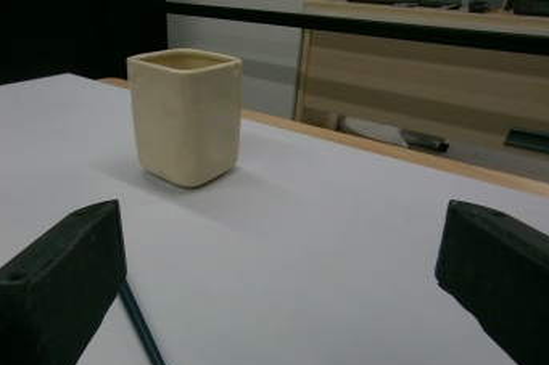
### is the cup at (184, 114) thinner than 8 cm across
No

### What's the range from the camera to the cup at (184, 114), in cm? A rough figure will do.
Approx. 28 cm

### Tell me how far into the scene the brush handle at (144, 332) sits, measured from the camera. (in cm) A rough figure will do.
Approx. 18 cm

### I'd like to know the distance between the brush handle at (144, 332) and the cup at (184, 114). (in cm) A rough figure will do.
Approx. 16 cm

